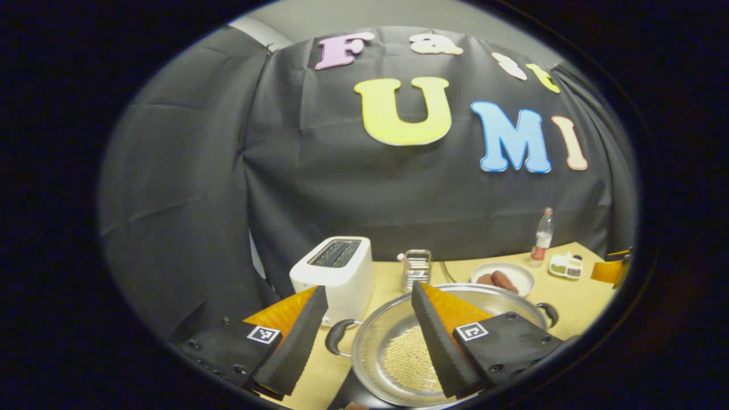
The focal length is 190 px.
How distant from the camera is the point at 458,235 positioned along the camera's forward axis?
0.563 metres

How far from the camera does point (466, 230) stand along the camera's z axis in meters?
0.554

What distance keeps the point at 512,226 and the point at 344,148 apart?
69.4cm

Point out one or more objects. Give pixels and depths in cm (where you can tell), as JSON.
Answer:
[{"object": "wire utensil rack", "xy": [417, 267]}, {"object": "steel pot", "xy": [393, 336]}, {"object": "white toaster", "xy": [336, 273], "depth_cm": 28.6}]

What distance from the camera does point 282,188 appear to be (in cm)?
64.5

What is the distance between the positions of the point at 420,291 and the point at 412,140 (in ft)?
1.773

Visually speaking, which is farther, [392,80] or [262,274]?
[262,274]

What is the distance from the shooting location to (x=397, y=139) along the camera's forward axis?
21.63 inches

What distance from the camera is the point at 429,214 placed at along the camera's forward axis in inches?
22.52

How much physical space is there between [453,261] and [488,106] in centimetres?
67.5

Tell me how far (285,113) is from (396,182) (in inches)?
21.70

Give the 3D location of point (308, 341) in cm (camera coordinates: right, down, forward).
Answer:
(-3.5, 9.3, 7.8)

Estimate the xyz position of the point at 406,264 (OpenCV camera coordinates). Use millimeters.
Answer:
(106, 162, 431)

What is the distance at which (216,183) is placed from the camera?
0.484 metres

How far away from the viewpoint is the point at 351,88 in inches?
21.43

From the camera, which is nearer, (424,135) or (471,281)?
(471,281)

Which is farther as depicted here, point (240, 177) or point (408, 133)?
point (240, 177)

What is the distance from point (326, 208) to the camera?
631mm
